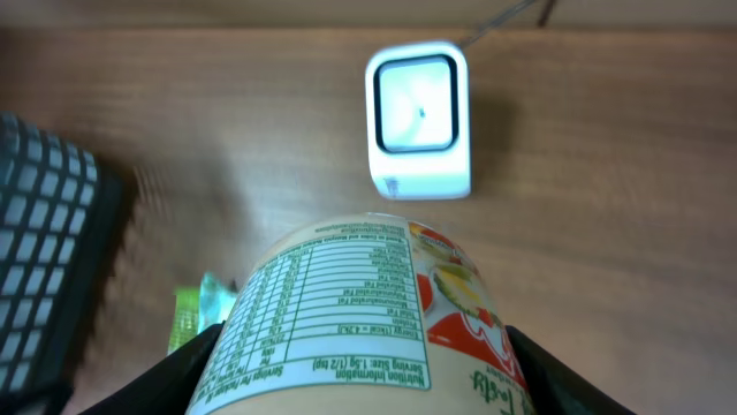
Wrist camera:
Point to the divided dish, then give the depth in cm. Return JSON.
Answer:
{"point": null, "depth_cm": null}
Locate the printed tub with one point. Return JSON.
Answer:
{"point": [358, 311]}
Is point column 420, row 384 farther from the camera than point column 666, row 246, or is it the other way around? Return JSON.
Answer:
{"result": "point column 666, row 246"}
